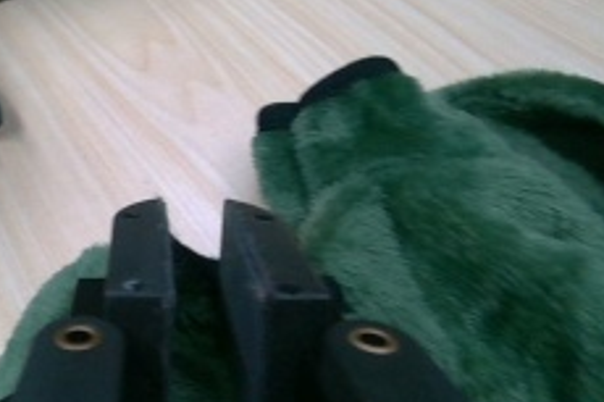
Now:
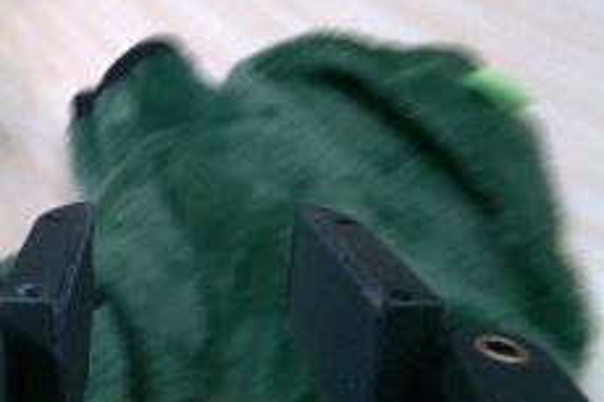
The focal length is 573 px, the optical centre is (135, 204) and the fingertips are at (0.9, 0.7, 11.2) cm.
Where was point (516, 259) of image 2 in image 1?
out of view
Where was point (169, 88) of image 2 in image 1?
[397, 113]
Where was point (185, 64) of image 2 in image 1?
[412, 91]
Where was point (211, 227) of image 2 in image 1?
[452, 266]
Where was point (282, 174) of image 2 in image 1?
[540, 222]
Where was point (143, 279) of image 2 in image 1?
[385, 305]
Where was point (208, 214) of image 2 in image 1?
[457, 250]
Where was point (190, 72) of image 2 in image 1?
[420, 99]
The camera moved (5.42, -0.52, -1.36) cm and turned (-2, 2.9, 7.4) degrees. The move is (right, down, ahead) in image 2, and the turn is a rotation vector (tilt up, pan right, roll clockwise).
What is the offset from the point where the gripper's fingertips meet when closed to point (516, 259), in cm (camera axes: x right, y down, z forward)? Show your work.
Match in image 1: out of view, so can't triangulate
Depth ≈ 17.1 cm
Right of the camera = (x - centre x) * depth / focal length = (516 - 135) * 17.1 / 573 = 11.4 cm
Down from the camera = (y - centre y) * depth / focal length = (259 - 204) * 17.1 / 573 = 1.6 cm
Offset = (right, down, depth) - fingertips = (11.4, 1.6, 17.1) - (0.9, 0.7, 11.2) = (10.5, 0.9, 5.9) cm
Between the fingers? no
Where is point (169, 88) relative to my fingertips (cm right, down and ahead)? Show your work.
Match in image 1: (397, 113)
Lens distortion: small
Without the rotation = (397, 113) rotated by (2, -2.9, -7.4) degrees = (350, 64)
Parallax in x = 350 - 169 = 181 px
Pixels from centre = 350 - 135 = 215 px
Depth = (focal length * move right - pixels from centre * move ahead) / parallax = (573 * 5.42 - 215 * (-1.36)) / 181 = (3105.66 - (-292.4)) / 181 = 3398.06 / 181 = 18.8 cm
Right of the camera = (x - centre x) * depth / focal length = (169 - 135) * 18.8 / 573 = 1.1 cm
Down from the camera = (y - centre y) * depth / focal length = (88 - 204) * 18.8 / 573 = -3.8 cm
Offset = (right, down, depth) - fingertips = (1.1, -3.8, 18.8) - (0.9, 0.7, 11.2) = (0.2, -4.5, 7.6) cm
Between the fingers? no
